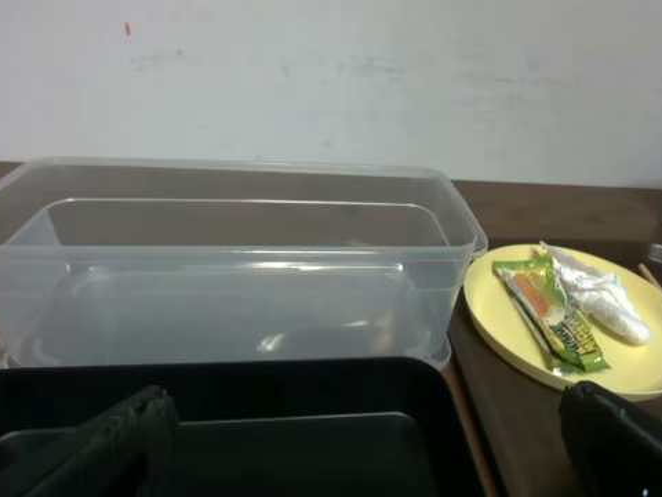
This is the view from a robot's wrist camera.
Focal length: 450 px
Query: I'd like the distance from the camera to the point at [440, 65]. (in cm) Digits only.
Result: 53.4
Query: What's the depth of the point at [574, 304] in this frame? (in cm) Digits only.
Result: 36.1
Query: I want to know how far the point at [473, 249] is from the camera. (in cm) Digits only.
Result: 26.6
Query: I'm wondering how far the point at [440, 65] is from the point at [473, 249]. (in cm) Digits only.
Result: 35.2
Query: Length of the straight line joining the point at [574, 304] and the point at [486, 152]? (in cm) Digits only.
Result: 29.2
